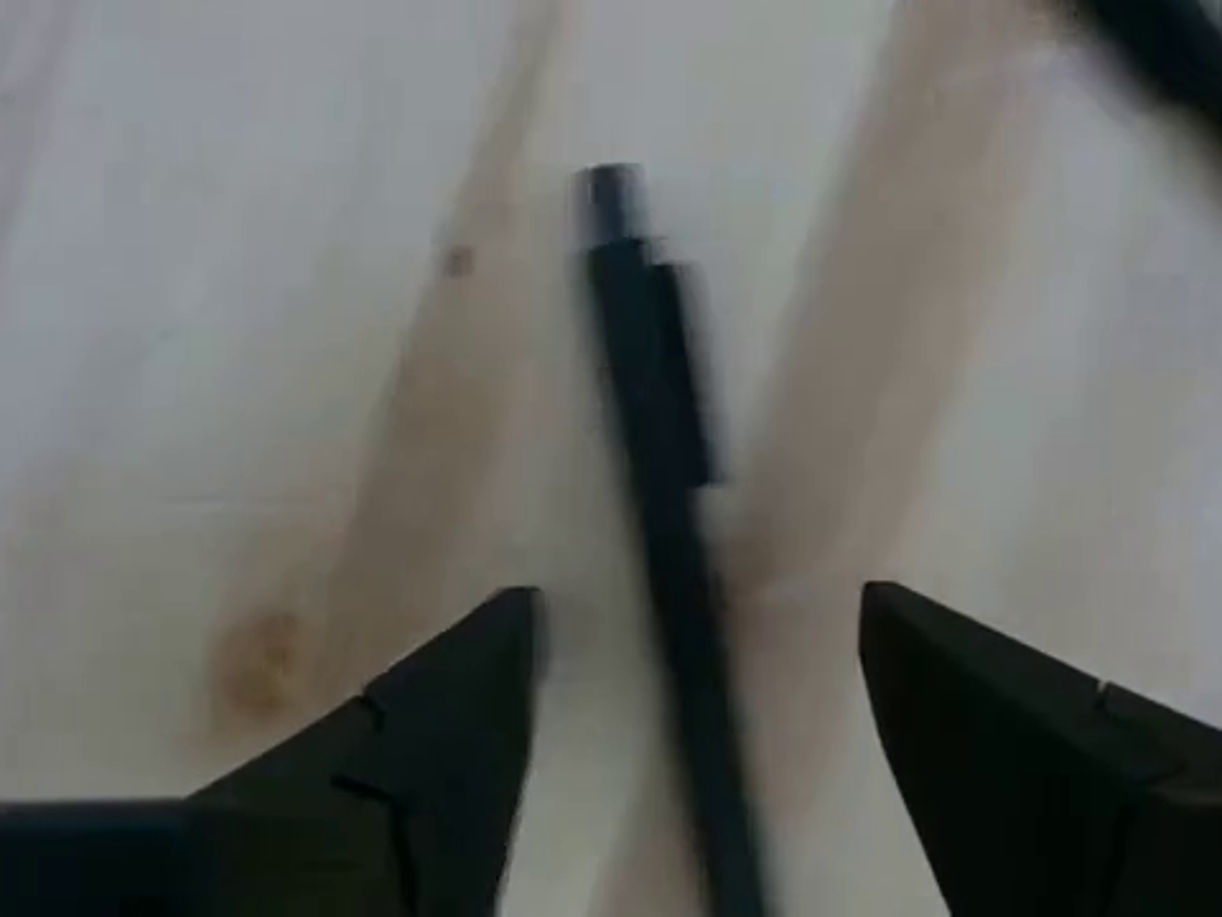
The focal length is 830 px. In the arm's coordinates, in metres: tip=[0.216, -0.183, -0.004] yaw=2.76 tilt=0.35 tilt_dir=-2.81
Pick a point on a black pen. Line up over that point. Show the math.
Black pen: pixel (660, 513)
Spot straight below the gripper: (687, 607)
Offset right in the image ≈ -0.004 m
Offset up in the image ≈ 0.012 m
Image right, in the arm's axes = (cos(yaw), sin(yaw)) = (cos(2.76), sin(2.76)) = (-0.928, 0.372)
Image up, in the arm's axes = (-sin(yaw), cos(yaw)) = (-0.372, -0.928)
Move = offset right · image right + offset up · image up = -0.004 · (-0.928, 0.372) + 0.012 · (-0.372, -0.928) = (-0.001, -0.013) m
Target = tip + move = (0.216, -0.183) + (-0.001, -0.013) = (0.215, -0.196) m
Length of the move = √((-0.001)² + (-0.013)²) = 0.013 m
Lined up to begin with (within 0.02 m)? 0.013 < 0.02, so yes
